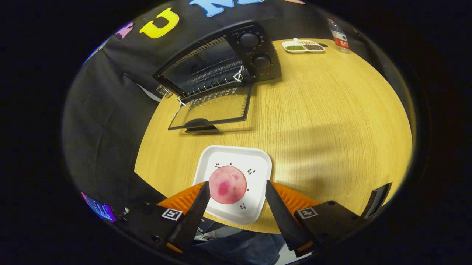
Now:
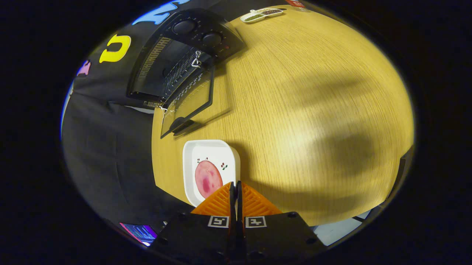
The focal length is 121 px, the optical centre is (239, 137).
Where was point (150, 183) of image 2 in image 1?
[125, 166]
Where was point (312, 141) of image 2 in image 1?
[310, 170]
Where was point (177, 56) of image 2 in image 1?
[212, 58]
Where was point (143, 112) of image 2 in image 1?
[148, 96]
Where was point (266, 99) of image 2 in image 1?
[285, 130]
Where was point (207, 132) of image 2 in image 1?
[222, 141]
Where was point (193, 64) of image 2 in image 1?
[235, 76]
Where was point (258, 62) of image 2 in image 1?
[288, 97]
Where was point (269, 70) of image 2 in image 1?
[295, 107]
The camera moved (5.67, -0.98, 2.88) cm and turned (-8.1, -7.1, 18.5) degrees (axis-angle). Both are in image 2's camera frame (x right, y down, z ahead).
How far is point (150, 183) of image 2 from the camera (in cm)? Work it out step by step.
Match in image 1: (125, 166)
Lens distortion: too large to triangulate
Depth: about 75.5 cm
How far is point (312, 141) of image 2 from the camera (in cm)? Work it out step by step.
Match in image 1: (310, 170)
Lens distortion: too large to triangulate
Depth: about 11.9 cm
